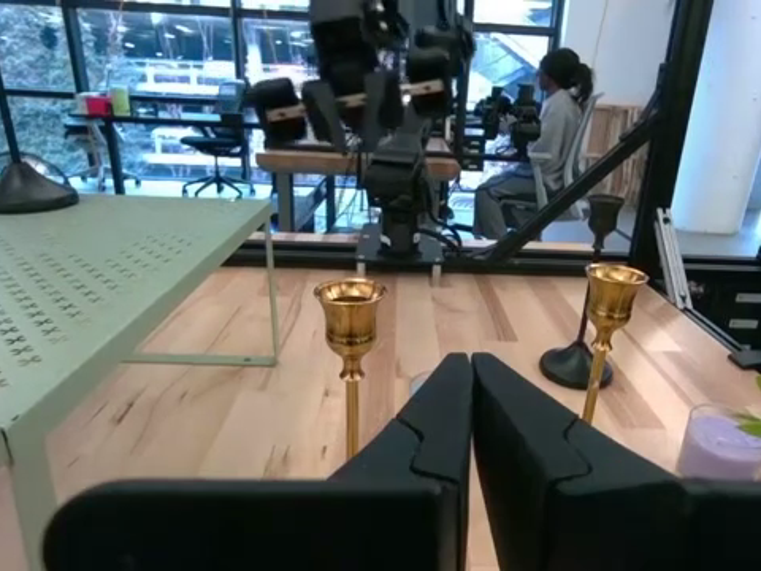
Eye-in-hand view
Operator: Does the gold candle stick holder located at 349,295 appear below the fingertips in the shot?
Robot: no
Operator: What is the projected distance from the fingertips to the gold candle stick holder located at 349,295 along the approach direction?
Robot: 0.126 m
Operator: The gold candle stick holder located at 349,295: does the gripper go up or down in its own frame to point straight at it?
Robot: down
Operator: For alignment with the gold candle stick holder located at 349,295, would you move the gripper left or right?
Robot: left
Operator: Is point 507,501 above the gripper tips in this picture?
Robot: no
